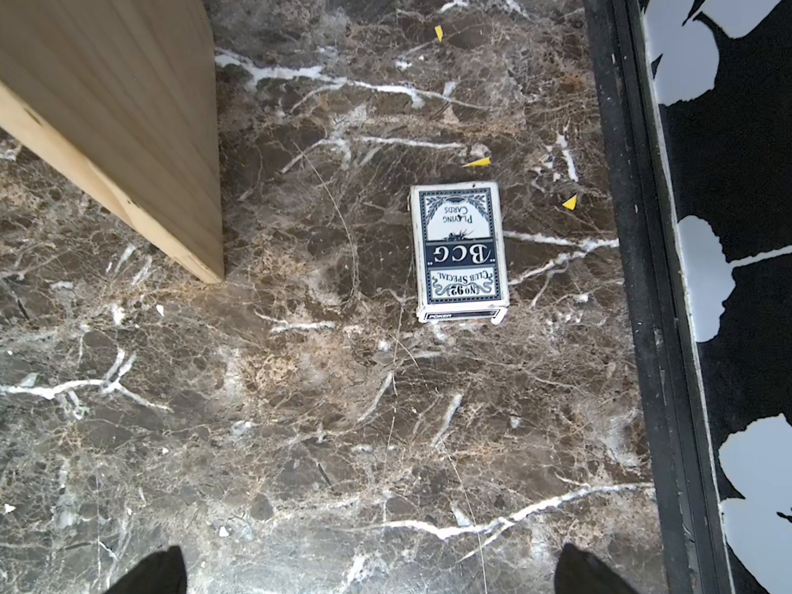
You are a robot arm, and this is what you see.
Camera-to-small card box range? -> Around 287 mm
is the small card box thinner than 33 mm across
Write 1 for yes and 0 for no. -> 0
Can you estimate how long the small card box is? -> Around 94 mm
